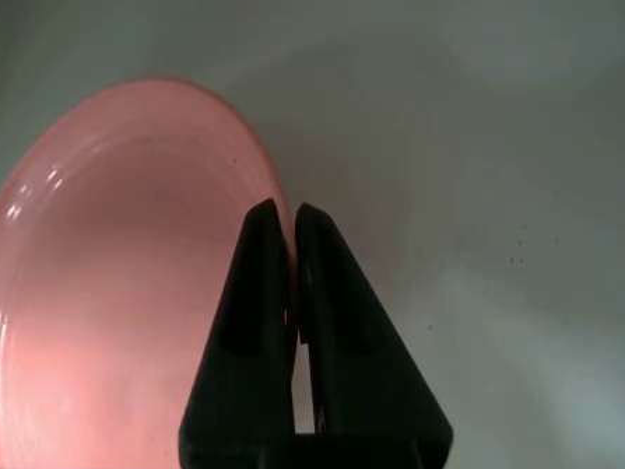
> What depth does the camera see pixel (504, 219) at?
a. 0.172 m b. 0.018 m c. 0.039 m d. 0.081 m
a.
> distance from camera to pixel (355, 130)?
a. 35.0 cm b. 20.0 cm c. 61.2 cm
b.
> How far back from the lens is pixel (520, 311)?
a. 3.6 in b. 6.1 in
b.
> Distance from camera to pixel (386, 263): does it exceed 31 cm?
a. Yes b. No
b.
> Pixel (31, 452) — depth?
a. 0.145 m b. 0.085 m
a.
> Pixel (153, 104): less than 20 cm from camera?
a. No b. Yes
b.
